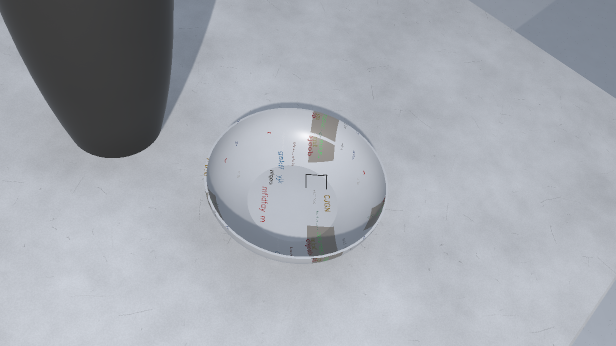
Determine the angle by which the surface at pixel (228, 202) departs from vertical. about 55 degrees
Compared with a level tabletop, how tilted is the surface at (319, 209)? about 0 degrees
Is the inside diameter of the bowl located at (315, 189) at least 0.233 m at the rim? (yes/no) no
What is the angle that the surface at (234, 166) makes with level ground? about 37 degrees
